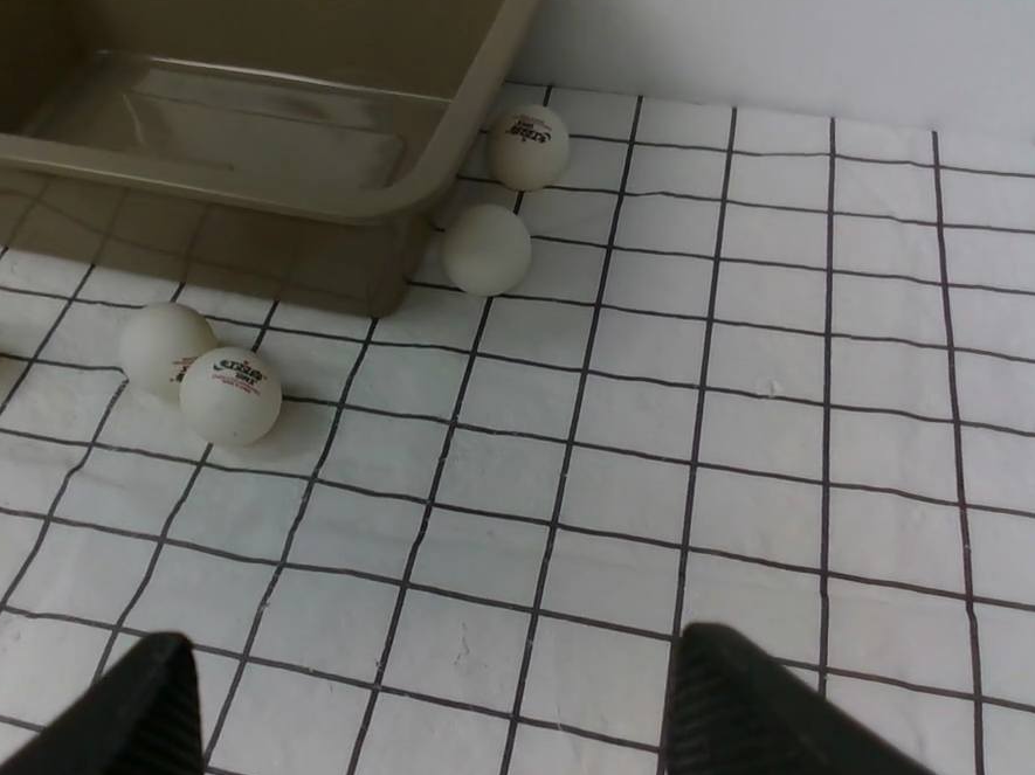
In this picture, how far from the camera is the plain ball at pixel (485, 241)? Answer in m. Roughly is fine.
0.46 m
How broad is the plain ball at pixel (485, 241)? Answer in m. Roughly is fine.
0.04 m
